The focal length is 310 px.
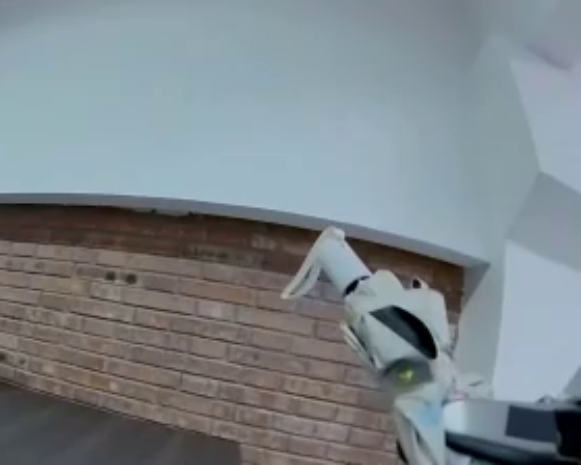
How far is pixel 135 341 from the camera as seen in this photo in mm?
834

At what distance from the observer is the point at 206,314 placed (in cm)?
90.4

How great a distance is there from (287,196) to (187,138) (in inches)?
13.24

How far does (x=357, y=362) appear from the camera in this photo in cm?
95.2

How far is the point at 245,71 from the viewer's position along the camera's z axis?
104.5cm

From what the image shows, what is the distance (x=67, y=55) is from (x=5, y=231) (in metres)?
0.731

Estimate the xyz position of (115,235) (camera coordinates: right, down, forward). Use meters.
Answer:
(-0.553, -0.016, 0.930)

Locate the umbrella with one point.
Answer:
[403, 356]

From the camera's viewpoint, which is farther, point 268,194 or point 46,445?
point 268,194

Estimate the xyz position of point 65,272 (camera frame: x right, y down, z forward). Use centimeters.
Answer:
(-72.6, 9.5, 85.9)

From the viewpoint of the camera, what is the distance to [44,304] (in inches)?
31.85

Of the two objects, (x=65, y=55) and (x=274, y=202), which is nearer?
(x=274, y=202)

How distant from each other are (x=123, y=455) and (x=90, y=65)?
50.31 inches

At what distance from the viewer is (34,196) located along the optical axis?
2.708 feet

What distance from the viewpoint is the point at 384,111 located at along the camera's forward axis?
108.1 cm

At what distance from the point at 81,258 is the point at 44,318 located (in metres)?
0.251

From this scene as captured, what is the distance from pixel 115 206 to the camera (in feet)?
2.993

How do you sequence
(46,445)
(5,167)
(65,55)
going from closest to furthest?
1. (46,445)
2. (5,167)
3. (65,55)
